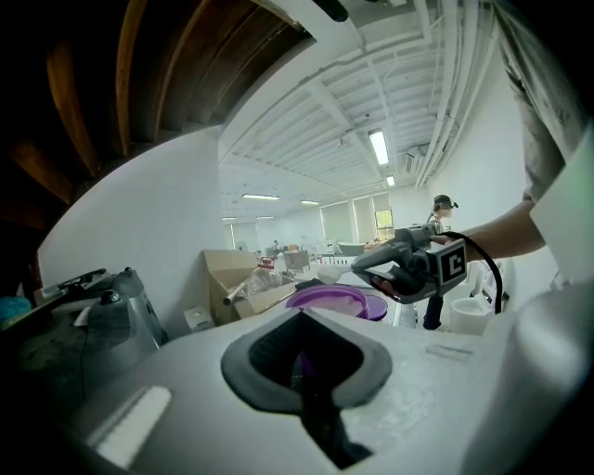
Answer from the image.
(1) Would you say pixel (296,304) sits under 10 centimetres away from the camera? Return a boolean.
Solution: false
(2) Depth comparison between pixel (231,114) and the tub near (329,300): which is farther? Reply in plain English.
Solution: Pixel (231,114) lies farther out.
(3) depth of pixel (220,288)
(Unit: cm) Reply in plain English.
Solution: 81.2 centimetres.
